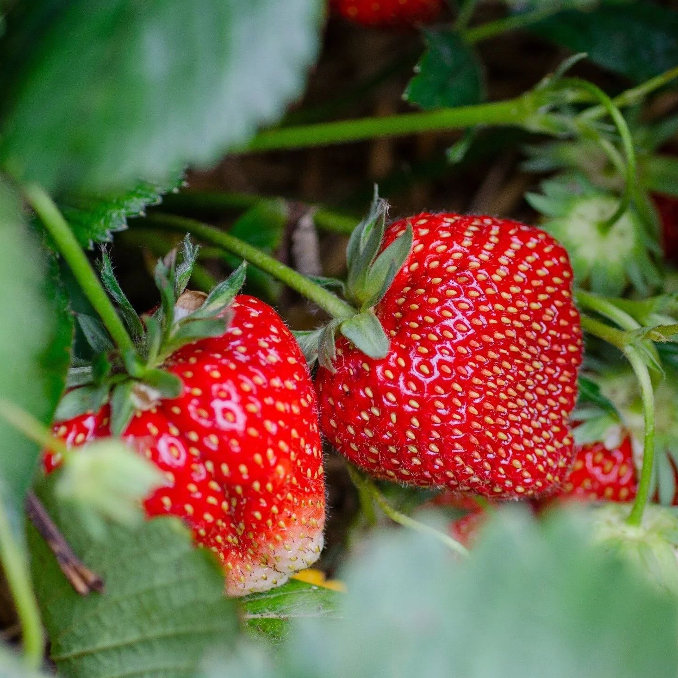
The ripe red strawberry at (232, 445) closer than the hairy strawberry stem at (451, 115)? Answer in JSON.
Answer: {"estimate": true}
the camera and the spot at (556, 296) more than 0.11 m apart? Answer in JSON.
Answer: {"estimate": true}
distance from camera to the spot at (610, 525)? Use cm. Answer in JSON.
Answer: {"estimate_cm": 22.3}
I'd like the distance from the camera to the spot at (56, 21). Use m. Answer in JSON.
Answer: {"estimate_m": 0.171}
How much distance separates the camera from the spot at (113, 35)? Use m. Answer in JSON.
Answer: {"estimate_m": 0.166}
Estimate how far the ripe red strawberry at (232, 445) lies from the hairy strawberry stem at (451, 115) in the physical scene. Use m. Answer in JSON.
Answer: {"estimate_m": 0.081}
